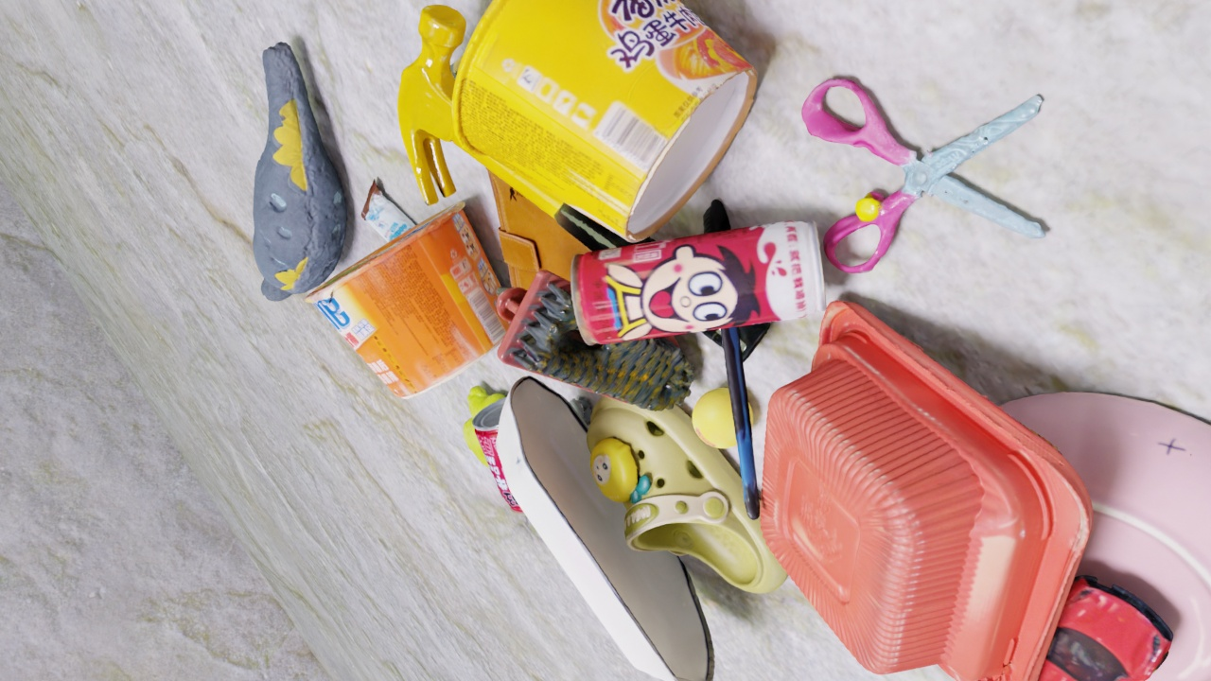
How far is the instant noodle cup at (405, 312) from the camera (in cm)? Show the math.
Edges: (305, 300), (464, 202)
Physical span across the view ≈ 15.4 cm
Span in pixels = √((464 - 305)² + (300 - 202)²) = 187 px
Focal length ≈ 870 px
Depth = focal length · physical span / span in pixels = 870 · 15.4 / 187 = 71.6 cm
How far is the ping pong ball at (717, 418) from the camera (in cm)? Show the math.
Edges: (720, 387), (720, 449)
Physical span across the view ≈ 4.1 cm
Span in pixels = 449 - 387 = 62 px
Depth = focal length · physical span / span in pixels = 870 · 4.1 / 62 = 57.5 cm
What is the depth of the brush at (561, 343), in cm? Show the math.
Edges: (512, 318), (687, 395)
Physical span across the view ≈ 12.7 cm
Span in pixels = √((687 - 512)² + (395 - 318)²) = 191 px
Depth = focal length · physical span / span in pixels = 870 · 12.7 / 191 = 57.8 cm
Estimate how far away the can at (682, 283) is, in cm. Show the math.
Edges: (572, 301), (821, 265)
Physical span across the view ≈ 13.9 cm
Span in pixels = √((821 - 572)² + (301 - 265)²) = 252 px
Depth = focal length · physical span / span in pixels = 870 · 13.9 / 252 = 48.0 cm
